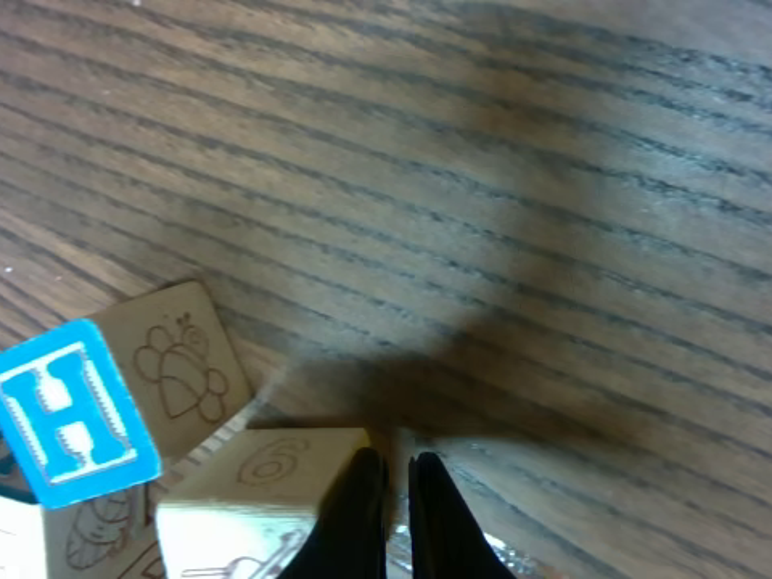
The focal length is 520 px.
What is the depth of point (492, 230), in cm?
9.7
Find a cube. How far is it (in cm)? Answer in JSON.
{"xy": [110, 393], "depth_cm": 8.7}
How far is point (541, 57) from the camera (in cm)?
8.9
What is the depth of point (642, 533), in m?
0.10
